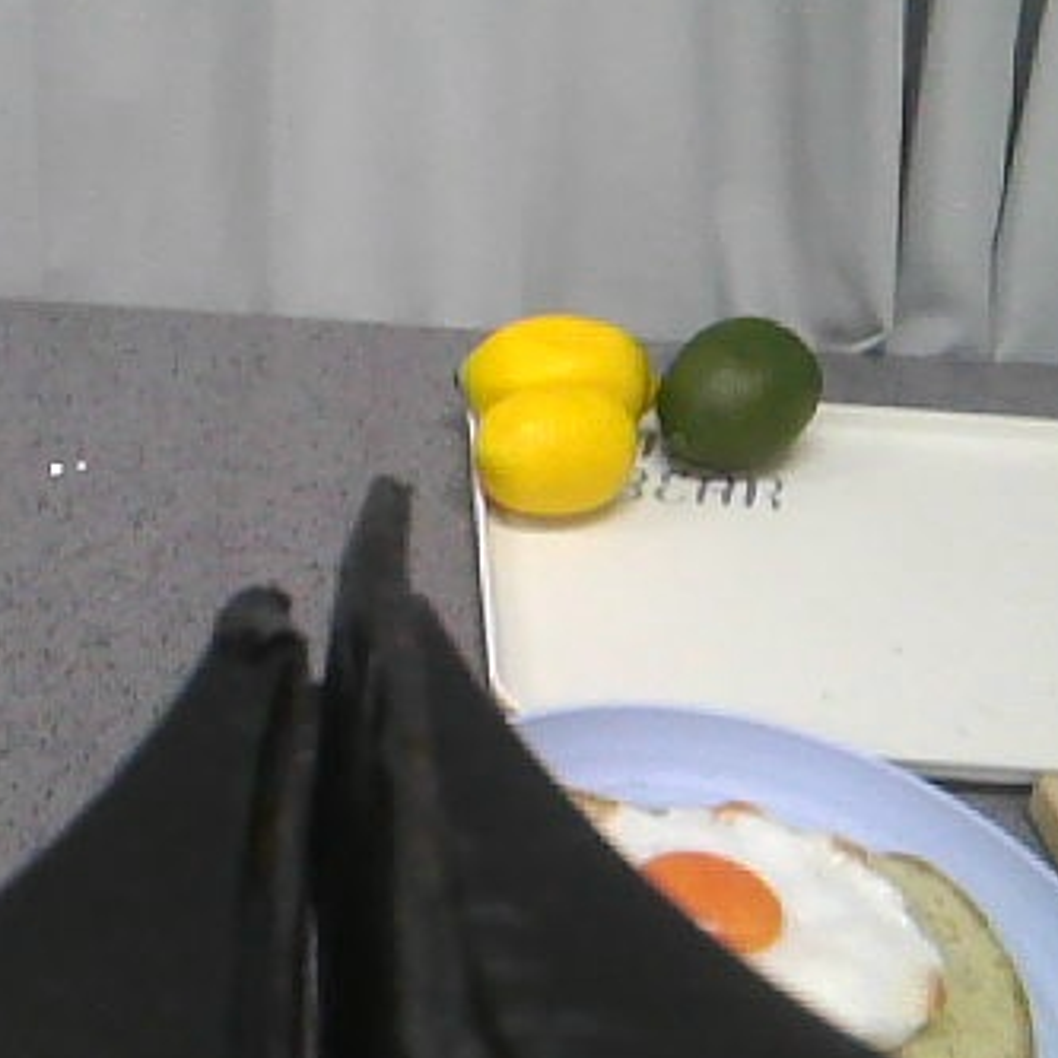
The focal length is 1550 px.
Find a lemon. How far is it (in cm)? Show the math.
Position in the image: (557, 449)
Edge pixels: (474, 451), (633, 451)
Span in the image = 633 - 474 = 159 px
Actual span ≈ 6.7 cm
Distance from the camera = focal length * actual span / span in the image = 1550 * 6.7 / 159 = 65.3 cm
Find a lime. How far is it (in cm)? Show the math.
Position in the image: (741, 389)
Edge pixels: (693, 461), (783, 327)
Span in the image = sqrt((783 - 693)^2 + (461 - 327)^2) = 161 px
Actual span ≈ 7.4 cm
Distance from the camera = focal length * actual span / span in the image = 1550 * 7.4 / 161 = 71.2 cm
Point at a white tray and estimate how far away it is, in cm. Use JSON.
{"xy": [967, 595], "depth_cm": 63.8}
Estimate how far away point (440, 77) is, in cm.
79.5
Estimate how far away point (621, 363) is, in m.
0.695
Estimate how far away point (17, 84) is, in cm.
79.6
